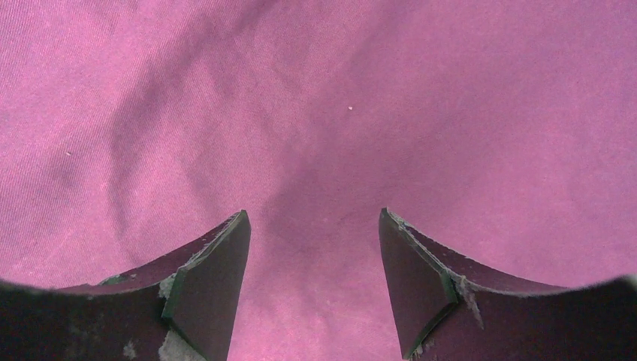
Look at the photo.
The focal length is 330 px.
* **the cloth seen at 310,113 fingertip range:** 56 millimetres
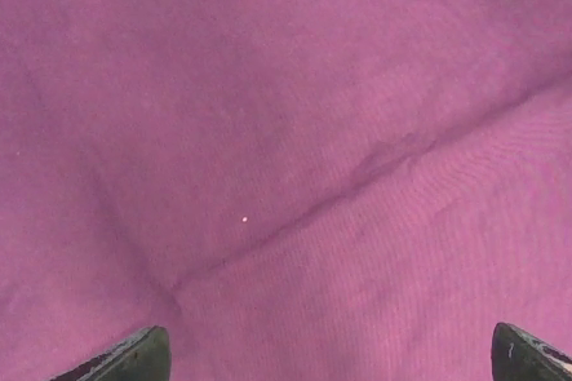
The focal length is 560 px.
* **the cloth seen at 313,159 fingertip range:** 161 millimetres
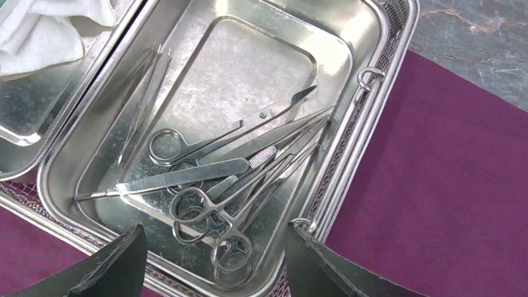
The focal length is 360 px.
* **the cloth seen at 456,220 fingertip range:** 226 millimetres
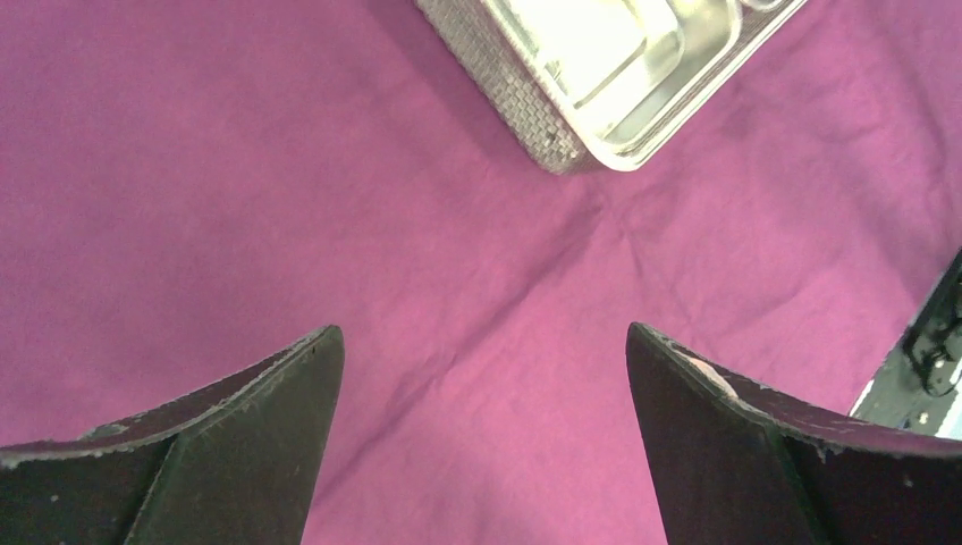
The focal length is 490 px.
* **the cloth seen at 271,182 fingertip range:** 171 millimetres
